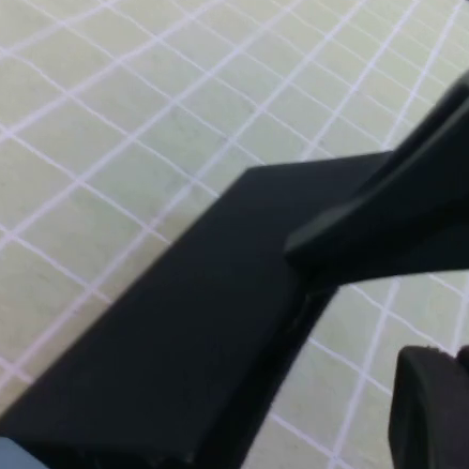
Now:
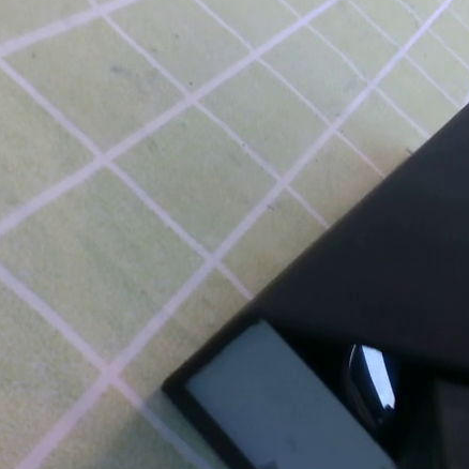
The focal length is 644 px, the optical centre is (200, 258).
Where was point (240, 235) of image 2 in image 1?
[42, 343]
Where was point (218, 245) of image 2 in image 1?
[21, 356]
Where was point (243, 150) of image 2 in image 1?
[55, 269]
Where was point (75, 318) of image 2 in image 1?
out of view
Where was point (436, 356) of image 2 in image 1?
on the gripper
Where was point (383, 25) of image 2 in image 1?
[218, 119]
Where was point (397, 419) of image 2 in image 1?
on the gripper
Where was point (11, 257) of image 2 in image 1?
out of view
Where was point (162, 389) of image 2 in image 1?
out of view
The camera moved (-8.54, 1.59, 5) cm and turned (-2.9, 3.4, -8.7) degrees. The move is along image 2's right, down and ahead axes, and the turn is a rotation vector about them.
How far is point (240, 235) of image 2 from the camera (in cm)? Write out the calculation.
In image 1: (42, 343)
Lens distortion: small
Without the rotation = (42, 343) rotated by (2.9, -3.4, 8.7) degrees = (-7, 283)
Shift in x = -7 − 240 = -247 px
Pixels from centre = -7 − 200 = -207 px
Depth = (focal length × move right − pixels from centre × move ahead) / shift = (644 × (-8.54) − (-207) × 5) / (-247) = (-5499.76 − (-1035)) / (-247) = -4464.76 / (-247) = 18.1 cm
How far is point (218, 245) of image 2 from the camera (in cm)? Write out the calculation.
In image 1: (21, 356)
Lens distortion: small
Without the rotation = (21, 356) rotated by (2.9, -3.4, 8.7) degrees = (-30, 293)
Shift in x = -30 − 218 = -248 px
Pixels from centre = -30 − 200 = -230 px
Depth = (focal length × move right − pixels from centre × move ahead) / shift = (644 × (-8.54) − (-230) × 5) / (-248) = (-5499.76 − (-1150)) / (-248) = -4349.76 / (-248) = 17.5 cm
